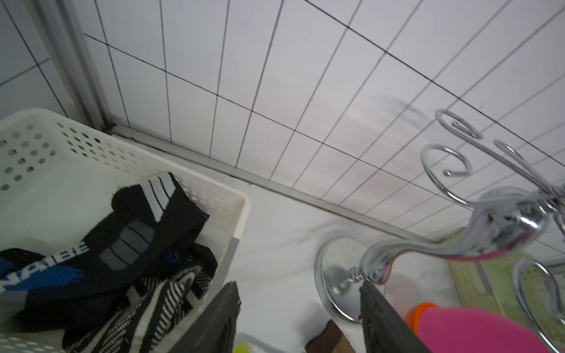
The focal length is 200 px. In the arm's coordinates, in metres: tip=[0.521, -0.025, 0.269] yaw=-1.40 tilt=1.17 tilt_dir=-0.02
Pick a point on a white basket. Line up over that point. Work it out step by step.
White basket: pixel (65, 166)
Going straight down, the gripper lands at: (218, 324)
Error right in the picture ≈ -0.259 m
Error up in the picture ≈ 0.175 m
Picture right, in the arm's axes = (cos(yaw), sin(yaw)) = (cos(-1.40), sin(-1.40)) = (0.170, -0.985)
Picture up, in the arm's axes = (-sin(yaw), cos(yaw)) = (0.985, 0.170)
Move = error right × picture right + error up × picture up = -0.259 × (0.170, -0.985) + 0.175 × (0.985, 0.170) = (0.128, 0.285) m
Target = tip + move = (0.521, -0.025) + (0.128, 0.285) = (0.649, 0.260) m
Length of the move = √(0.128² + 0.285²) = 0.312 m
Already lined up (within 0.02 m)? 0.312 ≥ 0.02, so no
